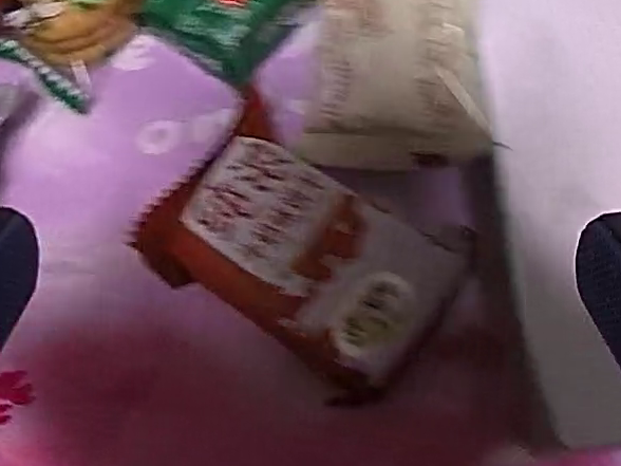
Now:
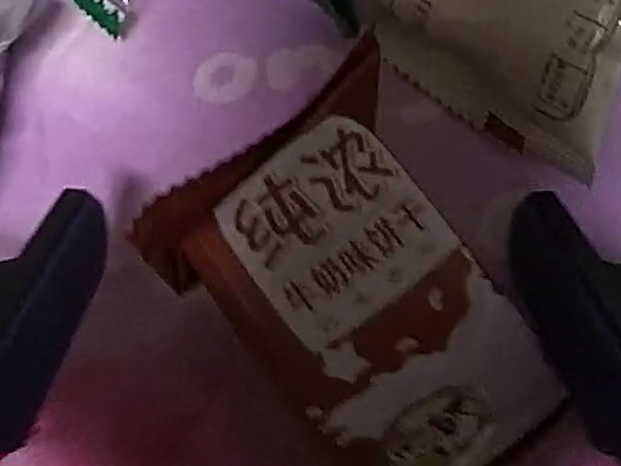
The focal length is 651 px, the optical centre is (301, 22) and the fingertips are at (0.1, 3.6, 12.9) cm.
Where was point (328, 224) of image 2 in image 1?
[257, 203]
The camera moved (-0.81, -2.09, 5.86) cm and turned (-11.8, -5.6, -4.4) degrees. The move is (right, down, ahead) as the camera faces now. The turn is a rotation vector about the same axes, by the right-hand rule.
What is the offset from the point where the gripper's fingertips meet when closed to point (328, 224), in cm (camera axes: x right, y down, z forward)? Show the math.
In image 1: (257, 203)
Lens distortion: small
With the camera's turn undone = (257, 203) rotated by (11.8, 5.6, 4.4) degrees = (313, 63)
Parallax in y = 63 − 224 = -161 px
Pixels from centre = 63 − 22 = 41 px
Depth = (focal length × move down − pixels from centre × move ahead) ÷ parallax = (651 × (-2.09) − 41 × 5.86) ÷ (-161) = (-1360.59 − 240.26) ÷ (-161) = -1600.85 ÷ (-161) = 9.9 cm
Right of the camera = (x − centre x) × depth ÷ focal length = (328 − 301) × 9.9 ÷ 651 = 0.4 cm
Down from the camera = (y − centre y) × depth ÷ focal length = (224 − 22) × 9.9 ÷ 651 = 3.1 cm
From the fingertips = (right, down, depth) − fingertips = (0.4, 3.1, 9.9) − (0.1, 3.6, 12.9) = (0.3, -0.5, -3.0) cm
Would the fingertips close on that exact spot? maybe
